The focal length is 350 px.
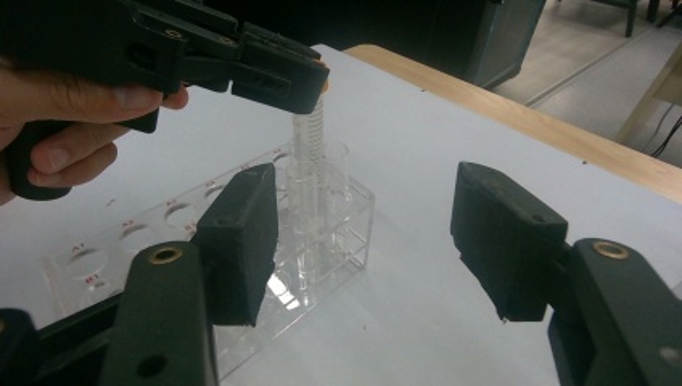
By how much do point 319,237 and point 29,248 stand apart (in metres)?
0.228

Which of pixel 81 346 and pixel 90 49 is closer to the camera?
pixel 81 346

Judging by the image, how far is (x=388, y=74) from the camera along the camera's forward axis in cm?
47.7

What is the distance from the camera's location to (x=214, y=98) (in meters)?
0.417

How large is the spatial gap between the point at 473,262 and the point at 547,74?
7.999 ft

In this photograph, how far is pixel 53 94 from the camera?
0.395 ft

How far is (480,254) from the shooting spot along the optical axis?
8.9cm

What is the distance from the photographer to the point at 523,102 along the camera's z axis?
1.828m

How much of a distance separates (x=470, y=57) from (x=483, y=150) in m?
1.196

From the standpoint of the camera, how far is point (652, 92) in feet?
3.892

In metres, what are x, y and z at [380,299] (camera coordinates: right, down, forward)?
(0.026, 0.072, 0.234)

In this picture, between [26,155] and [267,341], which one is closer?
[26,155]

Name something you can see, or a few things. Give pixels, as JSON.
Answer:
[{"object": "clear tube", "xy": [309, 137]}]

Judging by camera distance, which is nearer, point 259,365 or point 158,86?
point 158,86

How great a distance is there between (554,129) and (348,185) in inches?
13.88

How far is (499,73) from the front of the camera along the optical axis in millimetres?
1724

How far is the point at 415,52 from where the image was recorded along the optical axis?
1366 mm

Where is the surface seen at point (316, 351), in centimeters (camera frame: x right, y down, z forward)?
(-1.5, 9.5, 20.8)
